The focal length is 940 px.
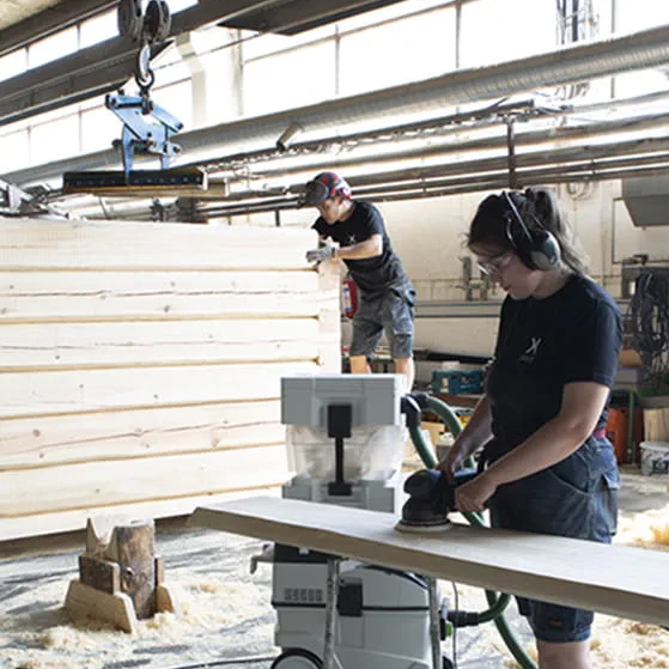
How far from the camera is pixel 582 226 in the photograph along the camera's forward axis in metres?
9.50

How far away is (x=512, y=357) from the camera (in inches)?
96.2

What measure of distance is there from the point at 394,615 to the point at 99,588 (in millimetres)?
1442

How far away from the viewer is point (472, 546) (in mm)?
2176

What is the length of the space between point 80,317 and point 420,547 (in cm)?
338

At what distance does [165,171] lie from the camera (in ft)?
18.1

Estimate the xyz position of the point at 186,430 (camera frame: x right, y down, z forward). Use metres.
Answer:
(-0.86, 0.56, 5.44)

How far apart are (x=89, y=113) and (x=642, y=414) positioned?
10.4m

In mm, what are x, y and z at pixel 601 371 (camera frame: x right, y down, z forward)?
(635, 88, 2228)

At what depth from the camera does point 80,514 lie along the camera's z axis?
16.9ft

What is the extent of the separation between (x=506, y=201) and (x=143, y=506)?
360 centimetres

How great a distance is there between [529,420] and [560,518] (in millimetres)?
255

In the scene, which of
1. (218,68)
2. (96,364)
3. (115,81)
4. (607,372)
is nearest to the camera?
(607,372)

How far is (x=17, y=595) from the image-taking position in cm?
434

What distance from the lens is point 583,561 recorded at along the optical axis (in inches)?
79.4

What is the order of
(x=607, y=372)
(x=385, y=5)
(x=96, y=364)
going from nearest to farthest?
1. (x=607, y=372)
2. (x=96, y=364)
3. (x=385, y=5)

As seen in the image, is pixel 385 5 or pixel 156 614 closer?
pixel 156 614

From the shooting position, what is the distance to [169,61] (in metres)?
13.3

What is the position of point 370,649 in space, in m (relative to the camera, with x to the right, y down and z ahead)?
(0.12, 1.03, 3.07)

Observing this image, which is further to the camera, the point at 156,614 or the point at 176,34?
the point at 176,34

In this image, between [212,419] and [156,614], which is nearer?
[156,614]

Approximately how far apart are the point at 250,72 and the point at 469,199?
3.63 m

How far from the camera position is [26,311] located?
497 cm
